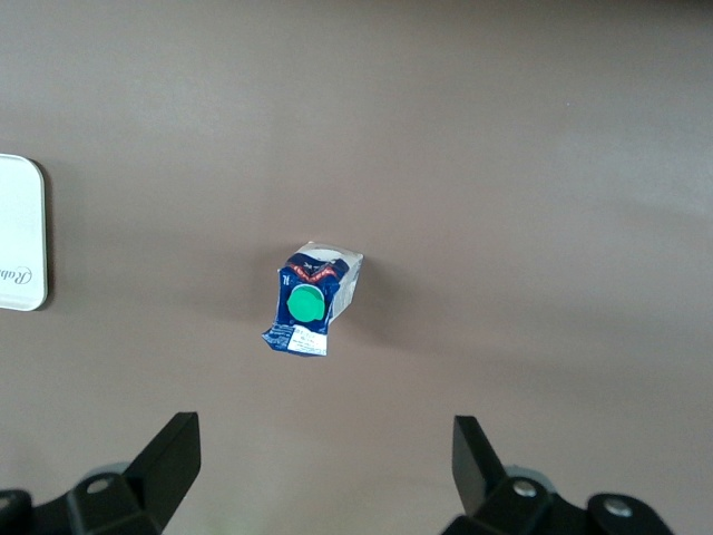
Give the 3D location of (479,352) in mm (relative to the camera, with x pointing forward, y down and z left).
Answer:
(582, 113, -162)

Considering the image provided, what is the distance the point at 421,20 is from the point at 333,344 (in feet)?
1.398

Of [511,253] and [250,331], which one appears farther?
[250,331]

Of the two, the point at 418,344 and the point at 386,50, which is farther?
the point at 418,344

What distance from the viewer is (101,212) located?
0.594m

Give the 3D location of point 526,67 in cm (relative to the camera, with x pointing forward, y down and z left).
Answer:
(51.1, -24.1, -19.9)

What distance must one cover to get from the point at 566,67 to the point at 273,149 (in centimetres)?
37.0

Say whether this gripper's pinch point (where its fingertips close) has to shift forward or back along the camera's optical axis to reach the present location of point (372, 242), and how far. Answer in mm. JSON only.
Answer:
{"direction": "forward", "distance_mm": 404}

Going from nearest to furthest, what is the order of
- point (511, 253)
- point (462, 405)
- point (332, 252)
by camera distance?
point (332, 252)
point (511, 253)
point (462, 405)

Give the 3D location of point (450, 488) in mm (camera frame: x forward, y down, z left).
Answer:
(624, 320, -133)

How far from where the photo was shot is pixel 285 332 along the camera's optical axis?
1.308 ft

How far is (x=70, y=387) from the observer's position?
0.650m

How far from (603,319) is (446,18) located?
1.396 feet

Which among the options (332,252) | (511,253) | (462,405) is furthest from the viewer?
(462,405)

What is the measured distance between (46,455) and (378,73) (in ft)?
2.498

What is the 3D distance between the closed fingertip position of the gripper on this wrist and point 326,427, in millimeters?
491

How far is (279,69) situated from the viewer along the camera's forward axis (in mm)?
537

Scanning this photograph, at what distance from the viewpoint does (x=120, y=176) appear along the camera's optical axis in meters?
0.581

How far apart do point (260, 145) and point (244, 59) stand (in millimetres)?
106

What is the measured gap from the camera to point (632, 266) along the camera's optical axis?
543mm

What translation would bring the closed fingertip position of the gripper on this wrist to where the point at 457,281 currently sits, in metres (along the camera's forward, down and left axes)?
(0.403, -0.044, -0.139)

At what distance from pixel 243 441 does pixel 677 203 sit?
668 millimetres

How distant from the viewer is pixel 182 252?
23.38 inches

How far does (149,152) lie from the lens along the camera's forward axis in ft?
1.875

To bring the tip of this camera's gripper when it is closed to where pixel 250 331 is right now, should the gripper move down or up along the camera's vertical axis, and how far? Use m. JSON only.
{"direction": "down", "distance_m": 0.028}

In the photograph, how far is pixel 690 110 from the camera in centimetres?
50.4

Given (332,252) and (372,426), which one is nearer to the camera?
(332,252)
